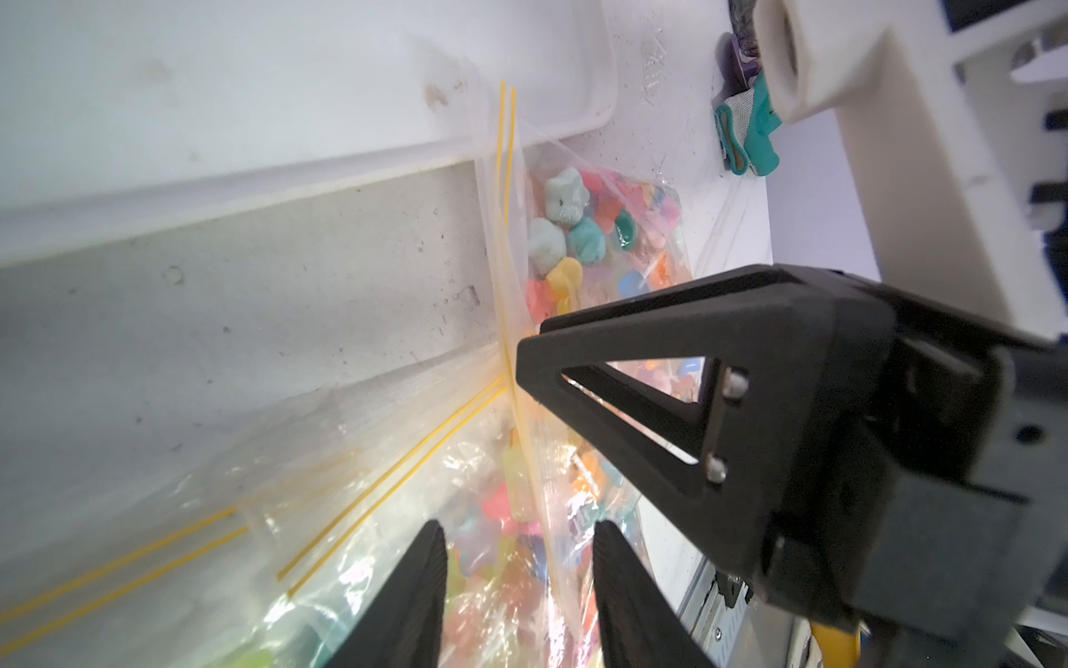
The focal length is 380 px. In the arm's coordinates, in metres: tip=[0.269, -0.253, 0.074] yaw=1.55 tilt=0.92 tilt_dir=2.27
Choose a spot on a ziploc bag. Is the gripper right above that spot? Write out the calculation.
Ziploc bag: at (584, 240)
Where the gripper would land: (417, 491)
Error right in the image ≈ 0.077 m
Error up in the image ≈ 0.099 m
Image right, in the arm's axes = (cos(yaw), sin(yaw)) = (cos(1.55), sin(1.55)) = (0.021, 1.000)
Image up, in the arm's axes = (-sin(yaw), cos(yaw)) = (-1.000, 0.021)
Move = error right · image right + error up · image up = 0.077 · (0.021, 1.000) + 0.099 · (-1.000, 0.021) = (-0.097, 0.079) m
Goal = tip + move = (0.269, -0.253) + (-0.097, 0.079) = (0.172, -0.174) m
Distance to move = √((-0.097)² + 0.079²) = 0.125 m
Lined up (within 0.02 m)? 0.125 ≥ 0.02, so no
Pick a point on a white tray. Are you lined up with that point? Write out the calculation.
White tray: at (194, 109)
Where the gripper would land: (417, 491)
Error right in the image ≈ -0.066 m
Error up in the image ≈ 0.099 m
Image right, in the arm's axes = (cos(yaw), sin(yaw)) = (cos(1.55), sin(1.55)) = (0.021, 1.000)
Image up, in the arm's axes = (-sin(yaw), cos(yaw)) = (-1.000, 0.021)
Move = error right · image right + error up · image up = -0.066 · (0.021, 1.000) + 0.099 · (-1.000, 0.021) = (-0.100, -0.064) m
Goal = tip + move = (0.269, -0.253) + (-0.100, -0.064) = (0.169, -0.317) m
Distance to move = √((-0.100)² + (-0.064)²) = 0.119 m
Lined up (within 0.02 m)? 0.119 ≥ 0.02, so no
